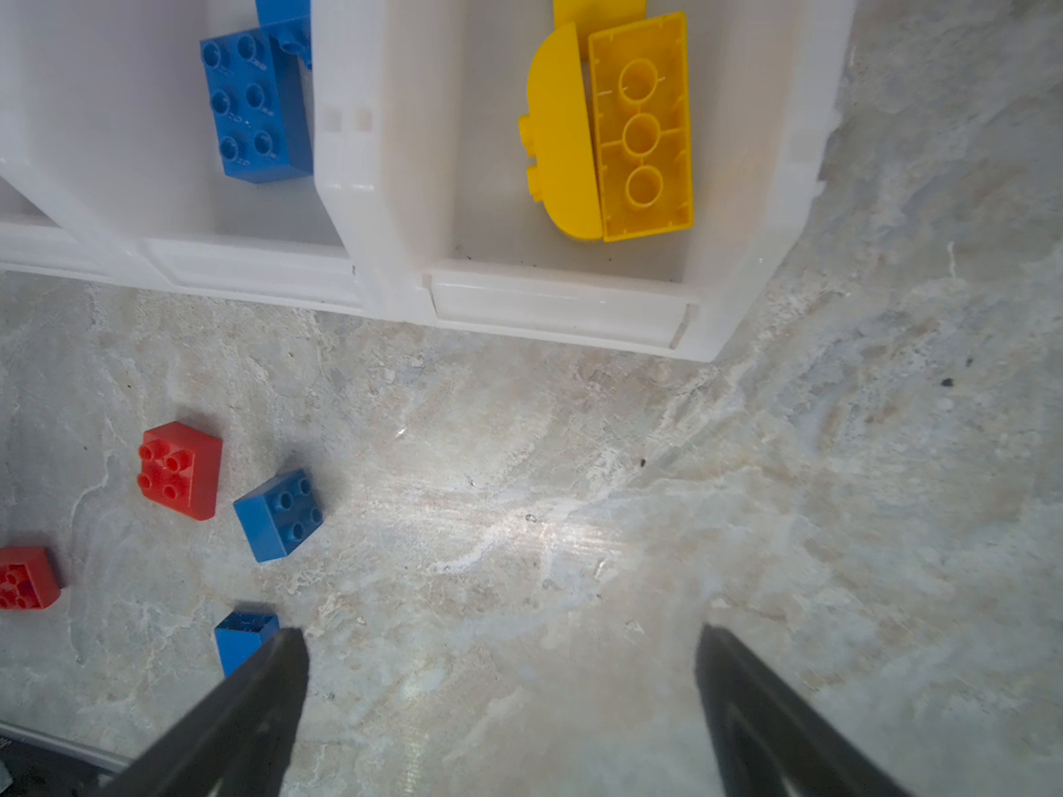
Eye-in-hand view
Suppose the yellow lego near (559, 178) and the blue brick near (280, 513) swapped spots. In the image, which side of the blue brick near (280, 513) would the yellow lego near (559, 178) then be on: right or left?
A. left
B. right
A
If the image were flipped only top to bottom, which side of the blue brick near (280, 513) would the yellow lego near (559, 178) be on, right or left?
A. right
B. left
A
